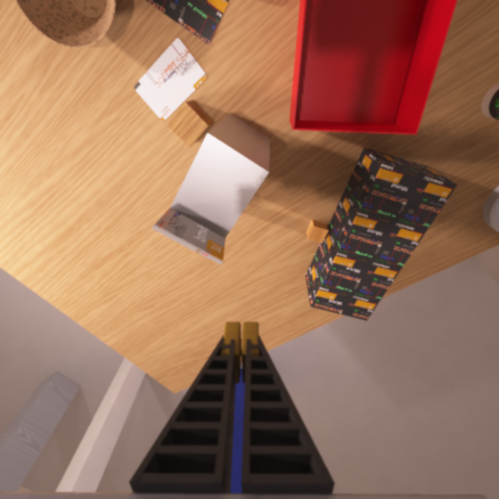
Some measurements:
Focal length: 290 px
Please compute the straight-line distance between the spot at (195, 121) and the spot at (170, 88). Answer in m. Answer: 0.06
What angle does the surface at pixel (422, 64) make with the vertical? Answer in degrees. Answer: 0
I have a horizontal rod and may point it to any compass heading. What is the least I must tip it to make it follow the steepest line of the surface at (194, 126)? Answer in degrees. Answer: 0
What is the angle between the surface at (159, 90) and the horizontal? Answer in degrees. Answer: 0
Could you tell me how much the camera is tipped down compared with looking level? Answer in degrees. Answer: 59
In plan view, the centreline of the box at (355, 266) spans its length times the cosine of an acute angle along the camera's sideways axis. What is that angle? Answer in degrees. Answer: 75
